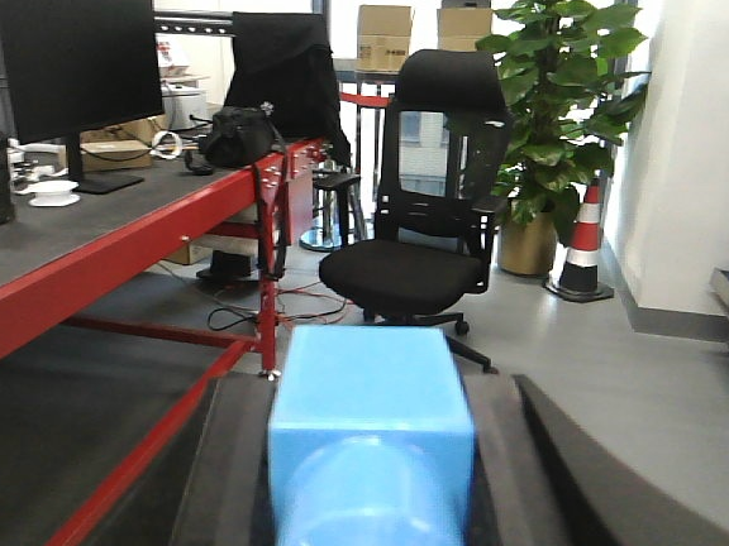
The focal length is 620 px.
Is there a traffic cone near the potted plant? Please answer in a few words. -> Yes, there is.
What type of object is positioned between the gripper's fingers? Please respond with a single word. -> Block
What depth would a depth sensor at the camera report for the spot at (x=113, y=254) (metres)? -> In this image, the depth of the spot at (x=113, y=254) is roughly 1.30 meters.
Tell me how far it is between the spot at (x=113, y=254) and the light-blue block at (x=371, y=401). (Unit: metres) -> The direct distance between the spot at (x=113, y=254) and the light-blue block at (x=371, y=401) works out to 1.31 meters.
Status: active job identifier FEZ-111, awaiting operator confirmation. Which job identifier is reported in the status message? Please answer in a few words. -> Job identifier FEZ-111
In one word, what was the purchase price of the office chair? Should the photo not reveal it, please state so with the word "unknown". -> Unknown
